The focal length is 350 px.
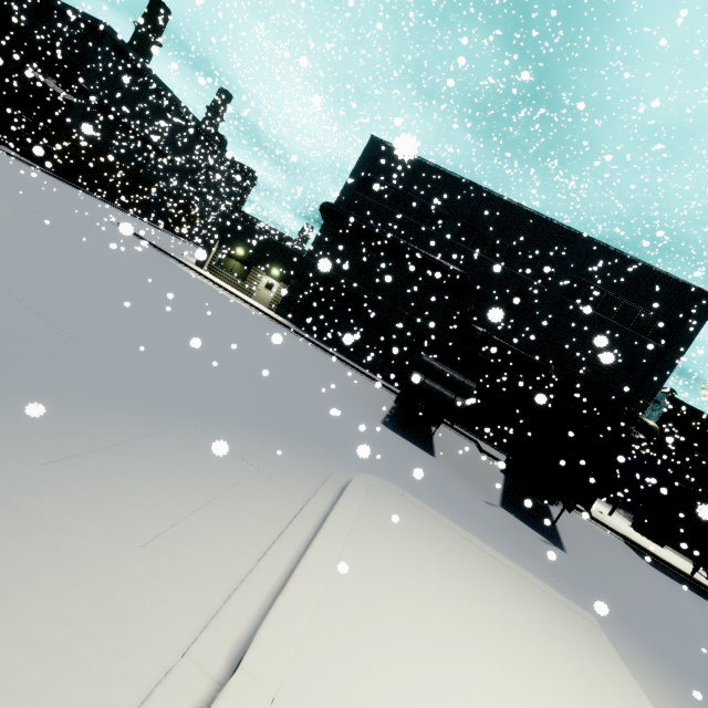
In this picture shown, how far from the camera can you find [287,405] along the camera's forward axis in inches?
379

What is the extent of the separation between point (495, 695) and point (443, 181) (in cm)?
2697

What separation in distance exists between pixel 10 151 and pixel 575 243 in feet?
169

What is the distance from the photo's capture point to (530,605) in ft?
19.5

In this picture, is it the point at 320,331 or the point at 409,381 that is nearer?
the point at 409,381

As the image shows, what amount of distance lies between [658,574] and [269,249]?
96.0 ft

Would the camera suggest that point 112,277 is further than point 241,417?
Yes

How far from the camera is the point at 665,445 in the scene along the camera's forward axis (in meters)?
31.1

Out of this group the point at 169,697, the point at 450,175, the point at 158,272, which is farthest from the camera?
the point at 450,175

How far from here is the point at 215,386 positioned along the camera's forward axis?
321 inches

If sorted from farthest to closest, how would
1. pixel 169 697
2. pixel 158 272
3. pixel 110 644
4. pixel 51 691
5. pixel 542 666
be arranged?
pixel 158 272, pixel 542 666, pixel 110 644, pixel 169 697, pixel 51 691

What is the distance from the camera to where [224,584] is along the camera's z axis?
3.53 metres

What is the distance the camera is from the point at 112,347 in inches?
281

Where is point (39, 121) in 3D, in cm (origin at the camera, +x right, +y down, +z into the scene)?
(-3353, -2481, 3772)

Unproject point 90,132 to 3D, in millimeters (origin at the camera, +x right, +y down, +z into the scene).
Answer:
(-4312, -3625, 5785)

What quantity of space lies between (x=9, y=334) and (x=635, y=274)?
29340mm

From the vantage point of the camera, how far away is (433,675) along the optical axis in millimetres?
3516

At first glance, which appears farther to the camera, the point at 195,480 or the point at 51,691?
the point at 195,480

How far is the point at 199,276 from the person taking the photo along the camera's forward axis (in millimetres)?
25453

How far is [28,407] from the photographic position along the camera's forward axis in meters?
3.41

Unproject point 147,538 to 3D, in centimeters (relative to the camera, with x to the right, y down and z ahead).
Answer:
(-207, 185, 355)

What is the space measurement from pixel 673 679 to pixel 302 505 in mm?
8170

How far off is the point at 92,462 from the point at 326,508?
329 cm
